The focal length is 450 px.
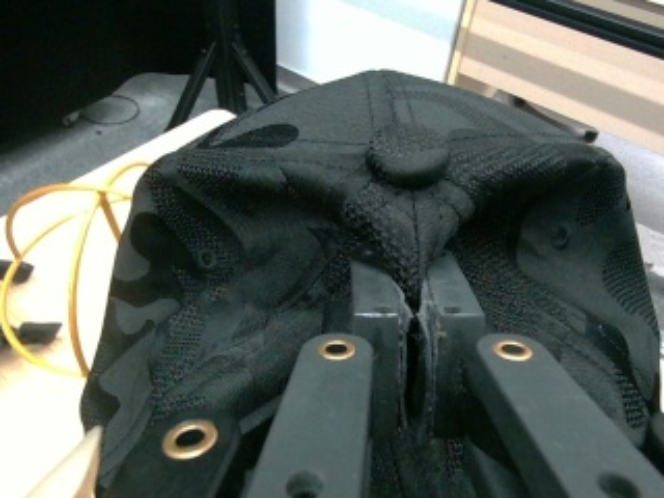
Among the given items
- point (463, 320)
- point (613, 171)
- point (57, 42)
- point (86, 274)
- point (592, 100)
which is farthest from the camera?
point (57, 42)

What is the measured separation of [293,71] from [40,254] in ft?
4.827

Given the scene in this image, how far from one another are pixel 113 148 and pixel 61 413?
1.489m

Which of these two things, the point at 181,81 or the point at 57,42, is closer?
the point at 57,42

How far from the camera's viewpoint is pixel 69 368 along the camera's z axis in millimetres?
473

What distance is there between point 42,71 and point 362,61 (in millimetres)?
1053

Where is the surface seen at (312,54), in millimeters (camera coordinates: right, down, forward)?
(-72, -742, 1728)

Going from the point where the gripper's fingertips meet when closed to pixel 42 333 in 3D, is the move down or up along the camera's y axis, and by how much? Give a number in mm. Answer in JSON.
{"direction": "down", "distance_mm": 74}

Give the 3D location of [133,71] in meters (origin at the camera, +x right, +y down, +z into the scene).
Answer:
(-0.756, -0.680, 1.768)

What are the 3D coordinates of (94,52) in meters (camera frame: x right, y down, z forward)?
(-0.817, -0.677, 1.599)

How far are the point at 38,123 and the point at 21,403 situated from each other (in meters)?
1.472

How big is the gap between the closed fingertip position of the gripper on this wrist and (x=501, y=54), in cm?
147.4

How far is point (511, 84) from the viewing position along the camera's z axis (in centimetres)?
139.5

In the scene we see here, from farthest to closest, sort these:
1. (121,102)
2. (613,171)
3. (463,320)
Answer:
1. (121,102)
2. (613,171)
3. (463,320)

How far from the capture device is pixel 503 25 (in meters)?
1.298

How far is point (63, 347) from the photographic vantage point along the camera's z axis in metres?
0.488

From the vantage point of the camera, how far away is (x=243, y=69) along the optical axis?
157.0 cm

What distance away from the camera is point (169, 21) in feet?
5.716

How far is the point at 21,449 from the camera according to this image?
0.420 metres

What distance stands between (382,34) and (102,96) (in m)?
1.073

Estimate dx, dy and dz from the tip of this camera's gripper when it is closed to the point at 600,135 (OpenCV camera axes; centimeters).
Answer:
(109.3, -47.5, 167.2)

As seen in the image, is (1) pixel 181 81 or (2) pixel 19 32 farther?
(1) pixel 181 81

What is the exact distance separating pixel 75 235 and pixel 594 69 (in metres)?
1.337

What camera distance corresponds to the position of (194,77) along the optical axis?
159.2cm

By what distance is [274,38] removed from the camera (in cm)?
149.3

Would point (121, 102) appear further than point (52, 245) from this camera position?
Yes

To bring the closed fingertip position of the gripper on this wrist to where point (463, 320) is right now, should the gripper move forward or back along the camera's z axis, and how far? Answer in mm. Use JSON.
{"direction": "back", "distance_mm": 32}
